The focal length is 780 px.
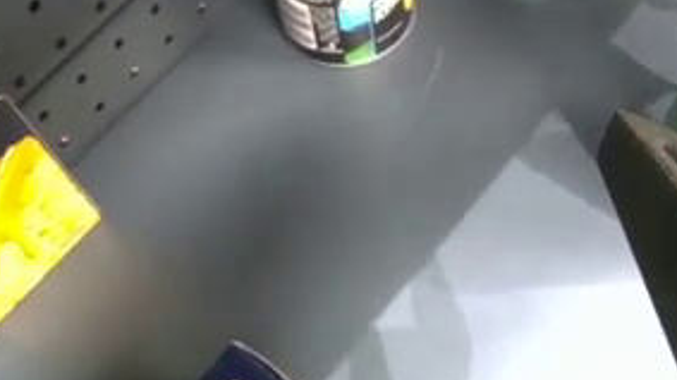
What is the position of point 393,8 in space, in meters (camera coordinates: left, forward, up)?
(-0.025, 0.375, 0.086)

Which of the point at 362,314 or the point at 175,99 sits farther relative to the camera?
the point at 175,99

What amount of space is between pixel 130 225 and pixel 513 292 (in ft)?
0.57

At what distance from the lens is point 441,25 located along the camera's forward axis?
40.2 centimetres

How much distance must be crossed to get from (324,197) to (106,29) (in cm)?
13.0

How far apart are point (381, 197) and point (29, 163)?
15.4 cm

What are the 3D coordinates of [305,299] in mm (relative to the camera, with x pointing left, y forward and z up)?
(15, 340, -47)

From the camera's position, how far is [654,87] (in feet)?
1.24

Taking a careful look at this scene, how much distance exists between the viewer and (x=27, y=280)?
13.62 inches

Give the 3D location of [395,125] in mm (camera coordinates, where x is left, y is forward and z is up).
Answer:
(-26, 376, 30)

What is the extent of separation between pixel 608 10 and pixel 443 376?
20.0cm

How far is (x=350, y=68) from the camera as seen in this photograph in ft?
1.30

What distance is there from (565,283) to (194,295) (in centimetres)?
15.6

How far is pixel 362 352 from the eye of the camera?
1.070 ft

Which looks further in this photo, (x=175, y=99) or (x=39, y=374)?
(x=175, y=99)

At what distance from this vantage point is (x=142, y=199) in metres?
0.37

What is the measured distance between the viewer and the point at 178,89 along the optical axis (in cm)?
40.2

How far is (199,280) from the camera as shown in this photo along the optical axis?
347mm

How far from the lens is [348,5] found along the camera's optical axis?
1.177ft

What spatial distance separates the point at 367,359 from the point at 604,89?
0.550 ft
